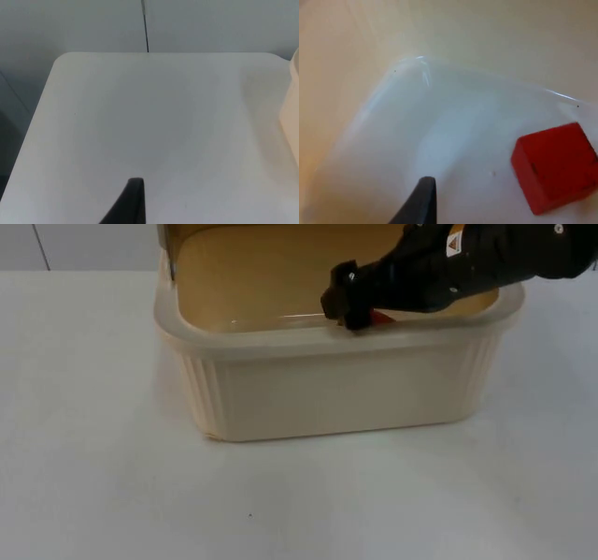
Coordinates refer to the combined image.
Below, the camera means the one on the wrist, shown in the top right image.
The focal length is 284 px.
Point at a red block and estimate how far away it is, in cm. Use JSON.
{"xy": [554, 165], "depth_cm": 19.8}
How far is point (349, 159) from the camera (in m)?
0.271
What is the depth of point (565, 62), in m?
0.256
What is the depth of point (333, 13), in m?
0.226
